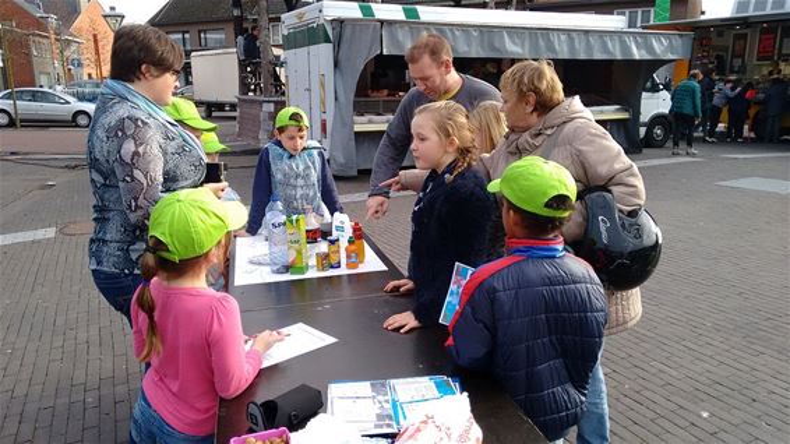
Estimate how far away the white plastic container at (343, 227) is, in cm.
332.0
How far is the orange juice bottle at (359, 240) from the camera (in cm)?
309.0
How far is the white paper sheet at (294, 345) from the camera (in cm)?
215.4
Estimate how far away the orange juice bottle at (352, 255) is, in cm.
302.1
